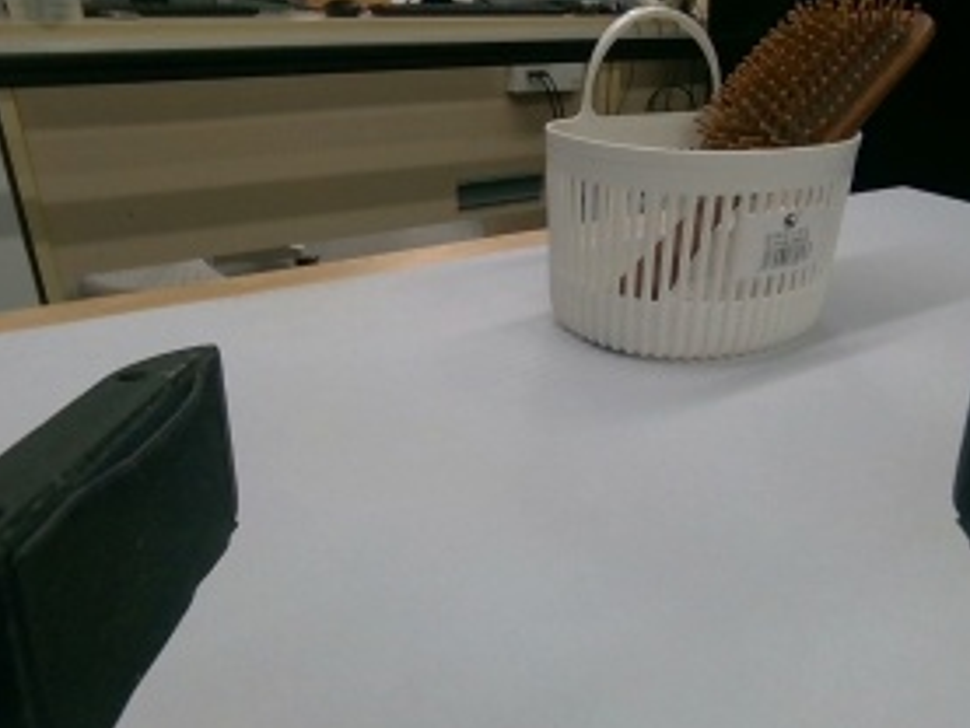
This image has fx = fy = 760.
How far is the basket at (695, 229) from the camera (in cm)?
36.3
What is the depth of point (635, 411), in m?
0.32
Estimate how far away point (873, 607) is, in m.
0.22
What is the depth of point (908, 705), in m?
0.19
